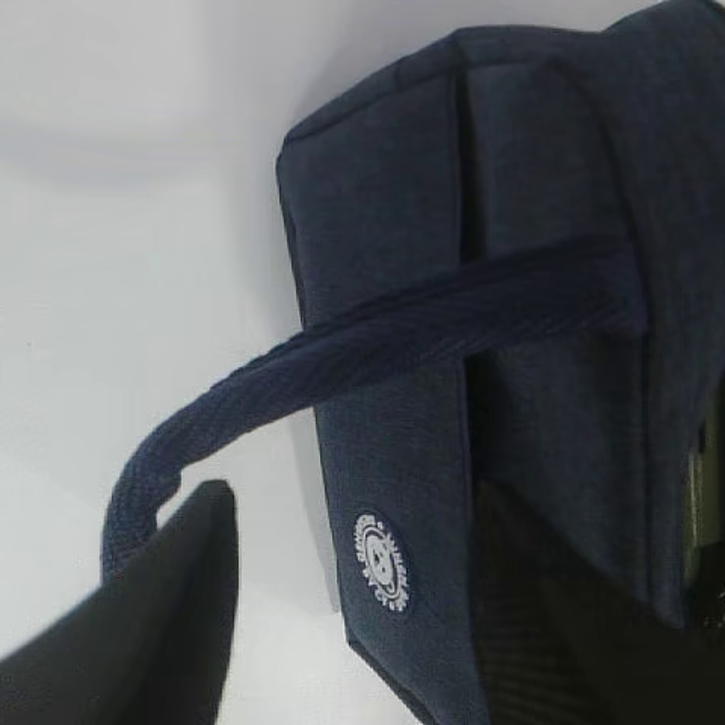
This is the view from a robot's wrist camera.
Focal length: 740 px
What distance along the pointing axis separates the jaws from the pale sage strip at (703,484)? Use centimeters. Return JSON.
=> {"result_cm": 11.4}
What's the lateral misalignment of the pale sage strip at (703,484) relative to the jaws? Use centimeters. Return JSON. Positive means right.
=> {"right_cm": 11.5}
